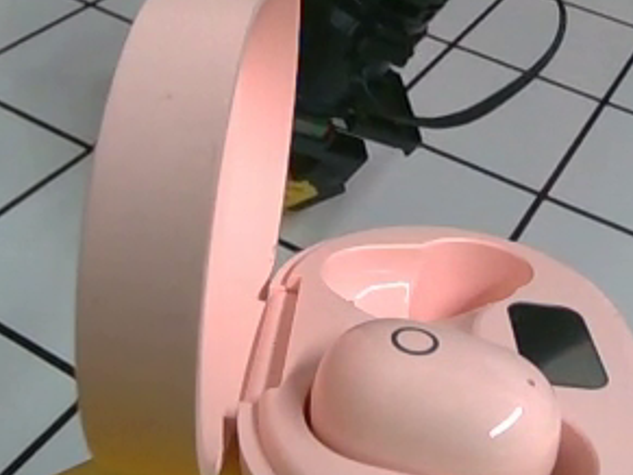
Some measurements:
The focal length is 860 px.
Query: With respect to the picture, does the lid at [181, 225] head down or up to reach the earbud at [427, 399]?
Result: down
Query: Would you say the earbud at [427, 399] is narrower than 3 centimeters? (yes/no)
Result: yes
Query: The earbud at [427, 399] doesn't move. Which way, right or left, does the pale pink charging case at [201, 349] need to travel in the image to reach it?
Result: right
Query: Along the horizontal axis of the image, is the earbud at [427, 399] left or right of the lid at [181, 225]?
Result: right
